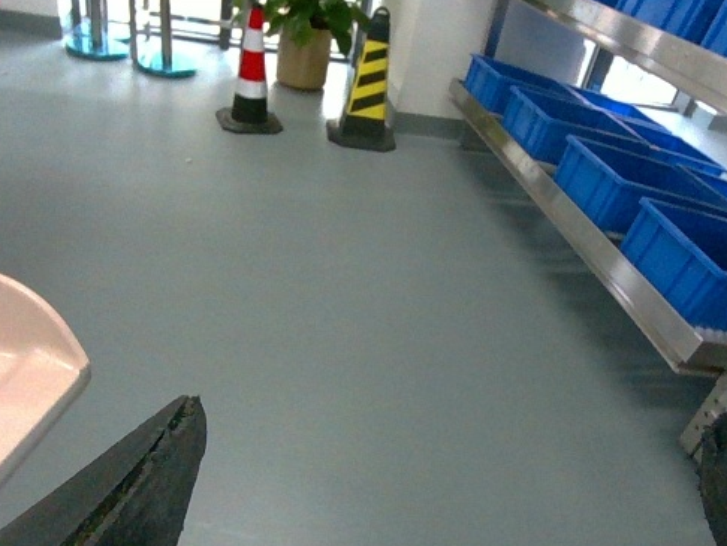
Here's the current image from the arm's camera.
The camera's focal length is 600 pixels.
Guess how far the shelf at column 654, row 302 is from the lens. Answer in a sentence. I'd estimate 1.52 meters.
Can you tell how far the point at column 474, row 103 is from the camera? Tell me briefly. Depth: 2.68 meters.
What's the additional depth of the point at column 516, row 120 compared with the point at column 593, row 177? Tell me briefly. 0.50 meters.
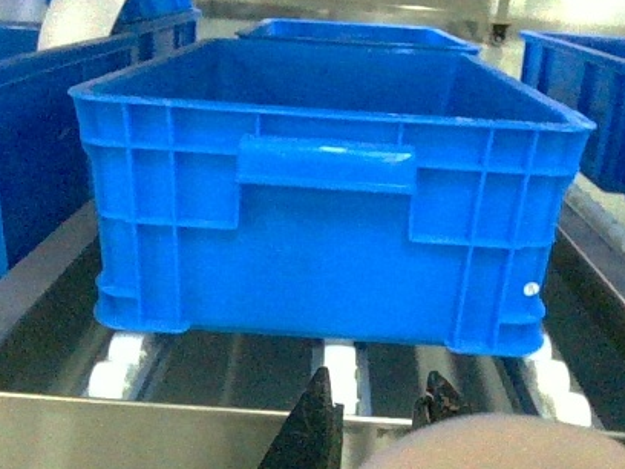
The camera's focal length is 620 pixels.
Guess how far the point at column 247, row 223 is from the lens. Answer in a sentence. I'd estimate 0.38 meters.
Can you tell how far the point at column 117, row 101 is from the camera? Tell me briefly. Depth: 0.35 meters.
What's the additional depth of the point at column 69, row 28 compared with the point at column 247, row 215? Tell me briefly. 0.29 meters.
